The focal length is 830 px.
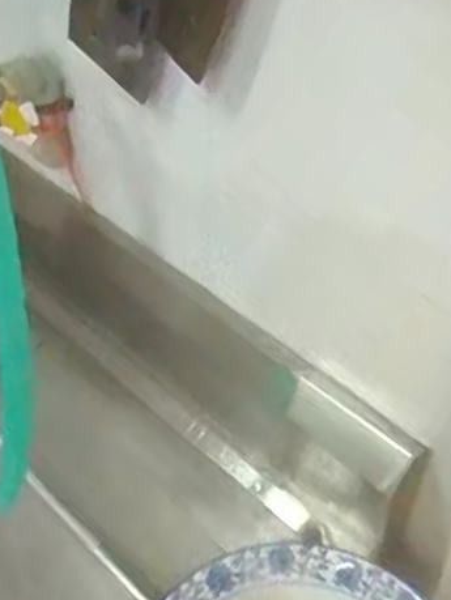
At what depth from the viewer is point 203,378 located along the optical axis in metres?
0.999

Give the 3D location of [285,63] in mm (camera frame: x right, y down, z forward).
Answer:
(43, -172, 593)

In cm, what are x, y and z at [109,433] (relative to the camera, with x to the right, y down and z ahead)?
(-13.8, 15.9, 102.2)

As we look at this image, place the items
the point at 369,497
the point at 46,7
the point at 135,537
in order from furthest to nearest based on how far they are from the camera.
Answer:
the point at 135,537, the point at 46,7, the point at 369,497

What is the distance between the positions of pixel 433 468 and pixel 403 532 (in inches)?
2.89

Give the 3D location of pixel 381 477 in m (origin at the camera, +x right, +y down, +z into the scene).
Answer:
(0.123, 0.140, 0.660)

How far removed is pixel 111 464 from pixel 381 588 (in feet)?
1.566

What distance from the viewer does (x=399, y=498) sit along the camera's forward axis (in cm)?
68.0

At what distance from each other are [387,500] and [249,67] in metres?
0.350

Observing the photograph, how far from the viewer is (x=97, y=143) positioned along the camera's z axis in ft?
2.716

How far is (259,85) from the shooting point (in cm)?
61.7

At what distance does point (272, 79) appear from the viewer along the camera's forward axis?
60.7 centimetres

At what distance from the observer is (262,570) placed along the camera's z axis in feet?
2.027

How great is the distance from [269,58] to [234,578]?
0.378 meters

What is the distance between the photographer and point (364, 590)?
0.608 m

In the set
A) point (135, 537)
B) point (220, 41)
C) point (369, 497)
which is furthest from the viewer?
point (135, 537)

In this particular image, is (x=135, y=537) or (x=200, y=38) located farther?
(x=135, y=537)

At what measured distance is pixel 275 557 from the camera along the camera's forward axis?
620 mm

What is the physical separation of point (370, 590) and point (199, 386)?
1.380 ft

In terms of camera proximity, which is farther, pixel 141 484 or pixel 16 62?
pixel 141 484

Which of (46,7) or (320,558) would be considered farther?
(46,7)

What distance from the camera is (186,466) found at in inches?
38.68

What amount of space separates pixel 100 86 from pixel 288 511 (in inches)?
16.43
